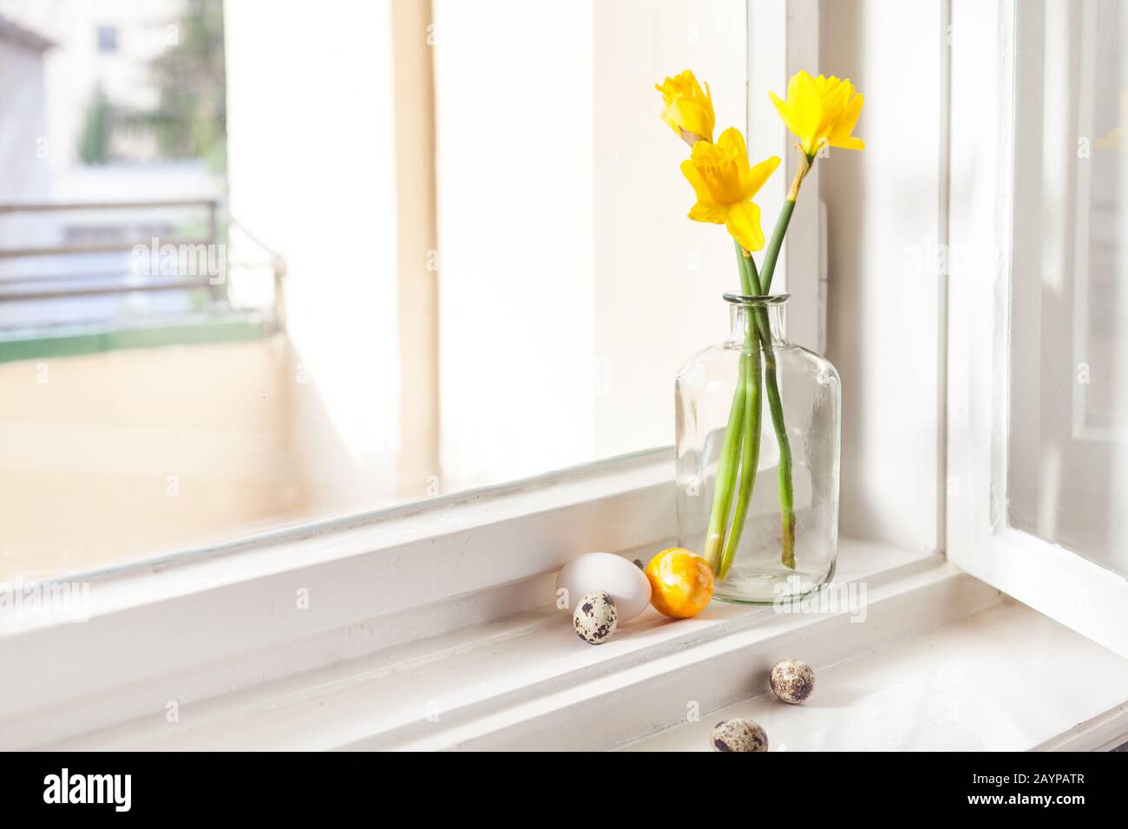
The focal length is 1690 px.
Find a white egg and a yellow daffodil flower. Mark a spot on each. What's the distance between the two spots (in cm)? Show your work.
White egg: at (607, 581), depth ~ 102.3 cm
Yellow daffodil flower: at (728, 186), depth ~ 99.6 cm
Offset in the image plane ~ 24.5 cm
Depth offset = 102.3 - 99.6 = 2.7 cm
Straight-line distance = sqrt(offset in the image plane**2 + depth offset**2) = sqrt(24.5**2 + 2.7**2) = 24.6 cm
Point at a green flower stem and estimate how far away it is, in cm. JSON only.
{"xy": [774, 378], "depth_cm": 104.9}
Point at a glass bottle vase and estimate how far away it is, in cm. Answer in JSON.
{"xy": [783, 432], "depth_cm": 104.5}
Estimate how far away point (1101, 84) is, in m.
0.99
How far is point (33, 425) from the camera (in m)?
0.99
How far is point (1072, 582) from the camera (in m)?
1.01
